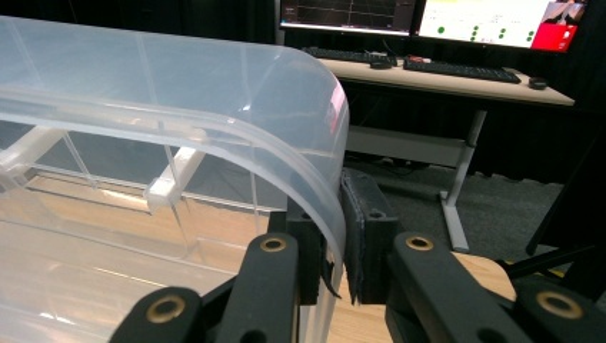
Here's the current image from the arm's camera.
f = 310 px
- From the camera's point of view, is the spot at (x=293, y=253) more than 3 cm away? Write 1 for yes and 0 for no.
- 1
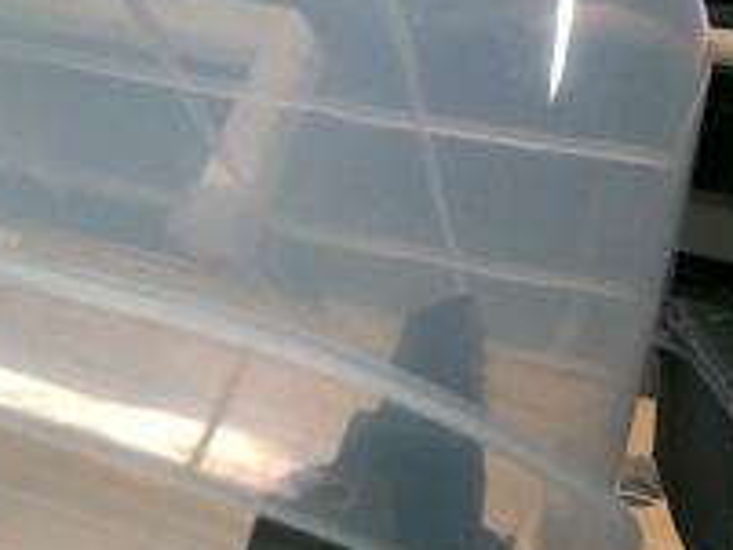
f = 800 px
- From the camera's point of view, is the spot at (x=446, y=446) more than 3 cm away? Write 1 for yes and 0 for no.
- 1
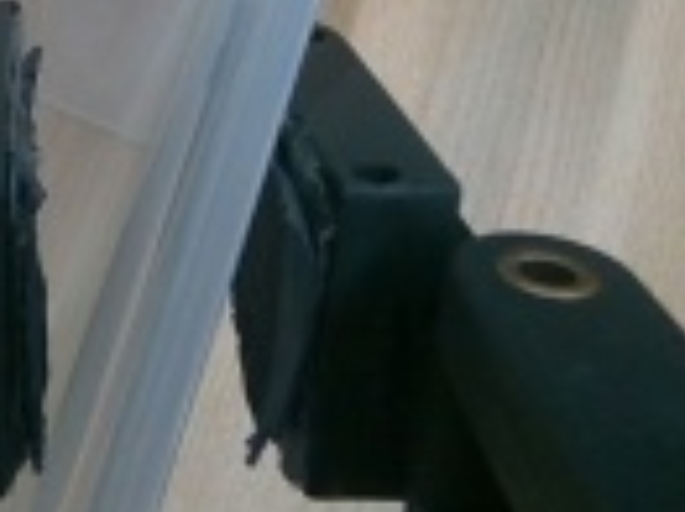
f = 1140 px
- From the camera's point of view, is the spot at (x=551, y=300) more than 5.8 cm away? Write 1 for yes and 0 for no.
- 1
